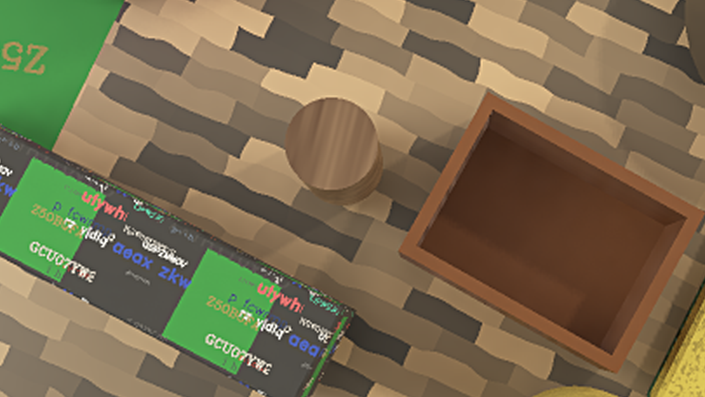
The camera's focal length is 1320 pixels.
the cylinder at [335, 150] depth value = 468 millimeters
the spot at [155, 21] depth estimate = 540 millimeters
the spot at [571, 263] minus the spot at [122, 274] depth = 77 millimeters
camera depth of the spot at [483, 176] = 524 millimeters
